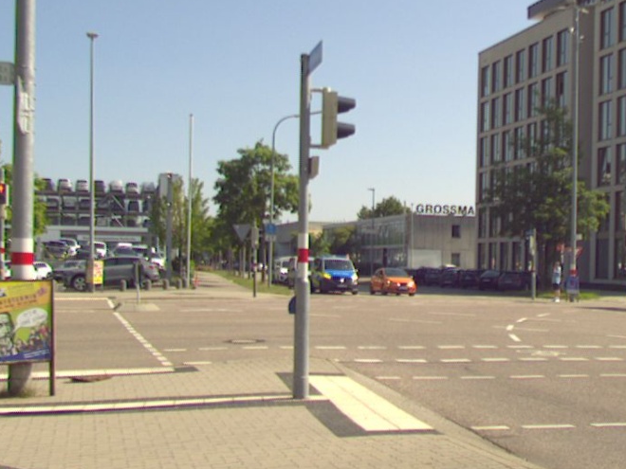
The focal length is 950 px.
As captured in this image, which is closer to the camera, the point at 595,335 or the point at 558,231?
the point at 595,335

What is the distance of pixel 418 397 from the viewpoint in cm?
1046

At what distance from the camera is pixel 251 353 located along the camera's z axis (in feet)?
51.1

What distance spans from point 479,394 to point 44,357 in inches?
192

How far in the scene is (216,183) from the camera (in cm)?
5437

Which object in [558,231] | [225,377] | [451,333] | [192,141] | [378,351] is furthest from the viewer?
[558,231]

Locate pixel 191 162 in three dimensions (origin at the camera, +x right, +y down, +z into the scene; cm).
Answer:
(-617, -359, 4911)

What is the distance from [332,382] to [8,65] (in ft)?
16.8

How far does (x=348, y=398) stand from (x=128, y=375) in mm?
3804

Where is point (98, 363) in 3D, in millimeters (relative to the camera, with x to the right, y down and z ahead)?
(-3229, 1902, 14472)

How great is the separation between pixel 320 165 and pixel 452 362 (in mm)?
6228

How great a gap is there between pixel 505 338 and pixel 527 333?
1.77 meters

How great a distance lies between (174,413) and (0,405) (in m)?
2.10

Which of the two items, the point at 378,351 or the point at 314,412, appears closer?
the point at 314,412

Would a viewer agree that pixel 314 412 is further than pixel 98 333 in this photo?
No

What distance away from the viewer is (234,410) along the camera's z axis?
30.8 ft

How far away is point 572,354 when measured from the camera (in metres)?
16.3

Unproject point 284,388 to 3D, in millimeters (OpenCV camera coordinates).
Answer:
(-322, 1735, 10905)

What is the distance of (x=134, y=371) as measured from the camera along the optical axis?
13462 millimetres

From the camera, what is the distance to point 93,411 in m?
9.66

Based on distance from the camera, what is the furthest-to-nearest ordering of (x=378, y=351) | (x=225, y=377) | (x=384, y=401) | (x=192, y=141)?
1. (x=192, y=141)
2. (x=378, y=351)
3. (x=225, y=377)
4. (x=384, y=401)

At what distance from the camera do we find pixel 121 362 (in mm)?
14526

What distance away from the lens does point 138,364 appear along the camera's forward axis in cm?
1420
